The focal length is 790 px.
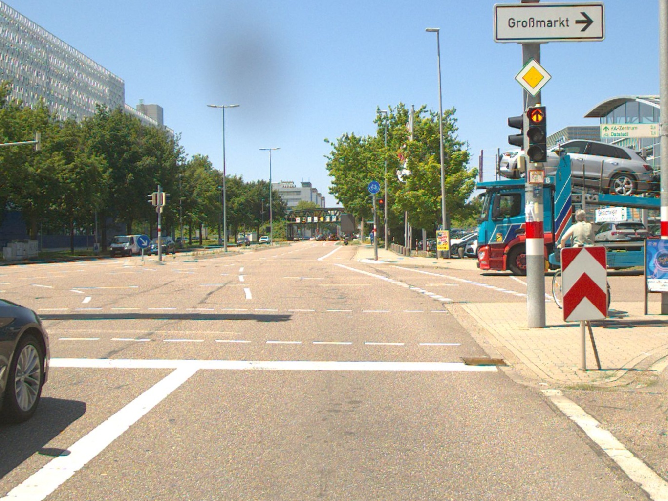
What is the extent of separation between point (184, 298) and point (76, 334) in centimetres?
591

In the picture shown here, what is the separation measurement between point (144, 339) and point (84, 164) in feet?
219

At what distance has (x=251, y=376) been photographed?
834 cm

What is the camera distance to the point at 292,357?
9445 mm

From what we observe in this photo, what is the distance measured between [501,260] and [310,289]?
23.1ft

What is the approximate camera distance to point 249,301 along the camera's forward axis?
16723mm

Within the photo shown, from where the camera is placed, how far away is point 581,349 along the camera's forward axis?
9832 mm

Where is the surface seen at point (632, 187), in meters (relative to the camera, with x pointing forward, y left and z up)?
(23.65, -9.17, 1.84)

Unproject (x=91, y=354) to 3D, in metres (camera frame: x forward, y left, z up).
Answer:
(9.80, 2.92, -1.20)

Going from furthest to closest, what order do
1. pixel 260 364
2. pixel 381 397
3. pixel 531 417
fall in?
pixel 260 364
pixel 381 397
pixel 531 417

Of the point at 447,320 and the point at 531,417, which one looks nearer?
the point at 531,417

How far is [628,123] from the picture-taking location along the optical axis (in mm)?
13513

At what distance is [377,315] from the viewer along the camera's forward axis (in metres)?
13.9

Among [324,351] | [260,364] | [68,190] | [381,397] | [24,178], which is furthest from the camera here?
[68,190]

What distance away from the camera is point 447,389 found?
25.0 feet

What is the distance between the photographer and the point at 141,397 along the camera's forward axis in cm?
724

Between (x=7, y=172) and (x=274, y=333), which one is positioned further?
(x=7, y=172)

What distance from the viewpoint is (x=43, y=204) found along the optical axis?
6986 centimetres

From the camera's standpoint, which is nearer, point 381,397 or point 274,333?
point 381,397

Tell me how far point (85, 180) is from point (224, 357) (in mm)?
67157

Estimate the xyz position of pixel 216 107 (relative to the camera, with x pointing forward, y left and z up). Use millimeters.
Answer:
(57389, 8454, 9813)

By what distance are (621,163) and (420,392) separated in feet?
60.8

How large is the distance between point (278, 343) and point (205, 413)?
3.90 meters
